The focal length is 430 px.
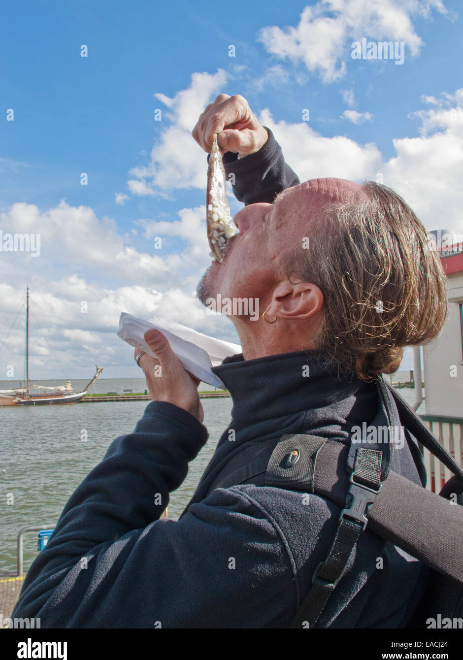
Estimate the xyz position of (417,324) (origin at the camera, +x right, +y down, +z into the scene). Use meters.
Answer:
(0.64, -0.02, 1.48)

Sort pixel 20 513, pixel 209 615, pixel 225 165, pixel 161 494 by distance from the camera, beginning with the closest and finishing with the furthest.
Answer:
pixel 209 615, pixel 161 494, pixel 225 165, pixel 20 513

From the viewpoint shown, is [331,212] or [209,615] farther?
[331,212]

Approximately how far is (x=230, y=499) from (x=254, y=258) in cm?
93

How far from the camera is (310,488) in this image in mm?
1043

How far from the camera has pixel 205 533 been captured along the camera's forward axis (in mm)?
1049

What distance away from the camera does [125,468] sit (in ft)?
4.41

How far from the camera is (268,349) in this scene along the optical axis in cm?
162

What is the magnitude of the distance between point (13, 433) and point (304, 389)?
156 ft

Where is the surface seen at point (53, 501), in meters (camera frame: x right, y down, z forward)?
(-7.34, 7.08, 17.78)

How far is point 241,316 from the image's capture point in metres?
1.69

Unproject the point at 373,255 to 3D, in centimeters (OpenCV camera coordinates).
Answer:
(46, -24, 141)

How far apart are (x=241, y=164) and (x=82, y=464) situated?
25403 millimetres

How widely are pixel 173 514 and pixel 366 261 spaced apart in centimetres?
1554

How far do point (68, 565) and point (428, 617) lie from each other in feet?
3.23

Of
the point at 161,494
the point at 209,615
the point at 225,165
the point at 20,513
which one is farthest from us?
the point at 20,513

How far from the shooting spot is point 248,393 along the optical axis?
149 cm

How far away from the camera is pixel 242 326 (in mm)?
1722

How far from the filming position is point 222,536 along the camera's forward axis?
1.02 metres

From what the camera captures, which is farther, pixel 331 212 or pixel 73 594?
pixel 331 212

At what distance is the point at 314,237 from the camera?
1.51 meters

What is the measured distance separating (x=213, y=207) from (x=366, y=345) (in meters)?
0.96
